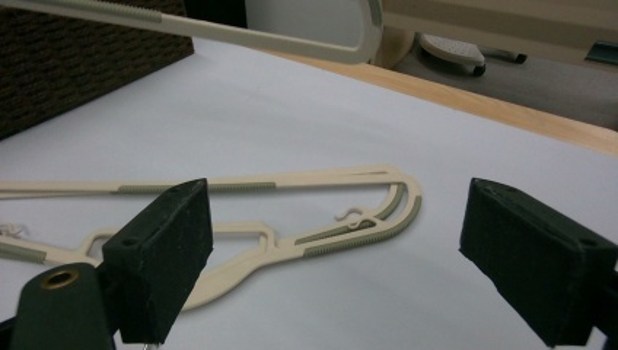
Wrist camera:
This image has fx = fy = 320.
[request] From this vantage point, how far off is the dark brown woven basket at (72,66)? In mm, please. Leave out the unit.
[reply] 388
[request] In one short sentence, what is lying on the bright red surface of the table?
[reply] The table surface is white rather than red, and a beige hanger is lying on it.
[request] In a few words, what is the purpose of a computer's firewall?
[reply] Filtering network traffic for security
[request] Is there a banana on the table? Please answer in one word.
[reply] No
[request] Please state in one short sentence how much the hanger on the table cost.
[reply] The price of the hanger cannot be determined from the photo.
